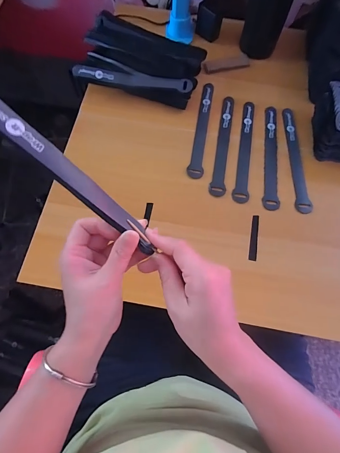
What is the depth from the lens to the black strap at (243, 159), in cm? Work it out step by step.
Edges: (245, 102), (240, 203)
Physical size parallel to the image plane: about 16.8 cm
Apparent size = sqrt((245 - 240)^2 + (203 - 102)^2) = 101 px
Focal length: about 280 px
Depth = focal length * physical size / apparent size = 280 * 16.8 / 101 = 46.6 cm
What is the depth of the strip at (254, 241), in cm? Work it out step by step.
Edges: (255, 215), (252, 261)
Physical size parallel to the image plane: about 6.7 cm
Apparent size = sqrt((255 - 252)^2 + (261 - 215)^2) = 46 px
Depth = focal length * physical size / apparent size = 280 * 6.7 / 46 = 40.8 cm
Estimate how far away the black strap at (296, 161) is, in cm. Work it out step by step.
Edges: (283, 109), (305, 213)
Physical size parallel to the image plane: about 17.5 cm
Apparent size = sqrt((305 - 283)^2 + (213 - 109)^2) = 106 px
Depth = focal length * physical size / apparent size = 280 * 17.5 / 106 = 46.2 cm
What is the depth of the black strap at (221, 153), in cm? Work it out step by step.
Edges: (226, 97), (217, 197)
Physical size parallel to the image plane: about 16.8 cm
Apparent size = sqrt((226 - 217)^2 + (197 - 97)^2) = 100 px
Depth = focal length * physical size / apparent size = 280 * 16.8 / 100 = 47.0 cm
